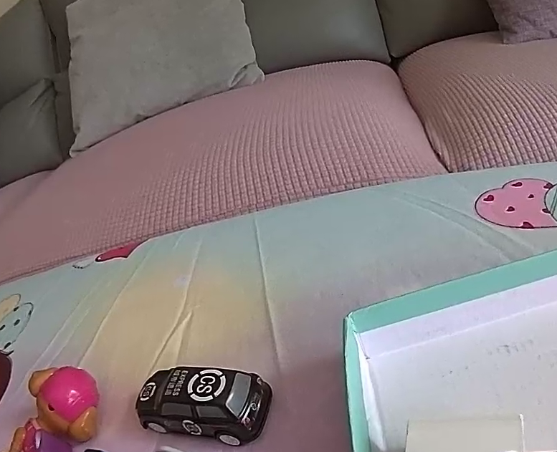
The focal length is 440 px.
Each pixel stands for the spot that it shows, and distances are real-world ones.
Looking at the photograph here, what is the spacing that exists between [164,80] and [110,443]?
0.68 m

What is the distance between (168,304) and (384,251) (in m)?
0.14

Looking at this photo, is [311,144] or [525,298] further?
[311,144]

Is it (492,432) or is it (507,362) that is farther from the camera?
(507,362)

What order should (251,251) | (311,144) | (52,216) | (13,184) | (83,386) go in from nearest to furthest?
1. (83,386)
2. (251,251)
3. (311,144)
4. (52,216)
5. (13,184)

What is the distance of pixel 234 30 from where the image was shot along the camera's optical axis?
2.487ft

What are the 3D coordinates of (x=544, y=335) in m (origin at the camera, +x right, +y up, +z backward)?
(0.120, -0.044, -0.168)

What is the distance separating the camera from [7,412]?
0.25 meters

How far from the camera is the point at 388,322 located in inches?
7.28

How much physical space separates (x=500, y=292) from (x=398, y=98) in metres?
0.47

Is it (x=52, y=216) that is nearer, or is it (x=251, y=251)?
(x=251, y=251)

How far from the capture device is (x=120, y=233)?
1.487 feet

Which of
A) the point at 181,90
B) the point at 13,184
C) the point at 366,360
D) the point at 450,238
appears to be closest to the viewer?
the point at 366,360

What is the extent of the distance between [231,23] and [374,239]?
639mm

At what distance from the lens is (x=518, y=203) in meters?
0.26

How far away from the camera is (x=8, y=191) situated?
0.96 meters

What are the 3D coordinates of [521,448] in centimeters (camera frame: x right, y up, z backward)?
(7.8, -6.7, -11.2)

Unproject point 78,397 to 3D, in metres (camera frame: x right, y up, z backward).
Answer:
(-0.110, -0.087, -0.208)

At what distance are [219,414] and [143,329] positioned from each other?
0.12 metres

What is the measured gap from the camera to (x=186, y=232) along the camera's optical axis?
1.224ft

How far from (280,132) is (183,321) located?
0.30 m

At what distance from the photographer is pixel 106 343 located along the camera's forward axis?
0.899ft

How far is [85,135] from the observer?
2.603 ft
